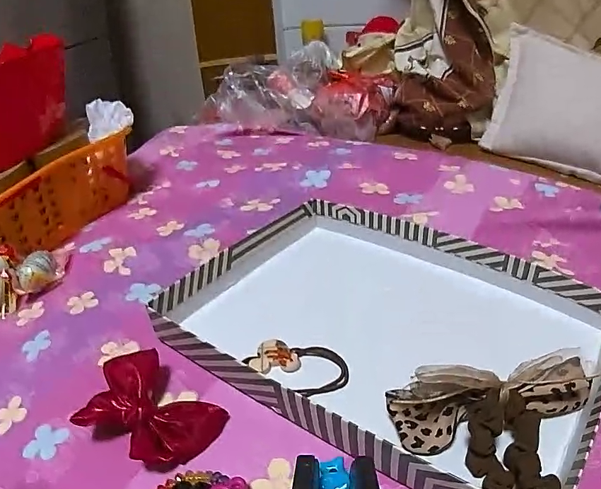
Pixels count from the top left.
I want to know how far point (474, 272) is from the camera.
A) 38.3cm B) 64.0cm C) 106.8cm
A
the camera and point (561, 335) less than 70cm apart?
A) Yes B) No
A
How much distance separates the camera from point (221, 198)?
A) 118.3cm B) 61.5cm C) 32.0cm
B
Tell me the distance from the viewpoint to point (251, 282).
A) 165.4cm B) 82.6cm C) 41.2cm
C
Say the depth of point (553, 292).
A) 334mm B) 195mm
A
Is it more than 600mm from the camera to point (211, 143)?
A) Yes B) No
A
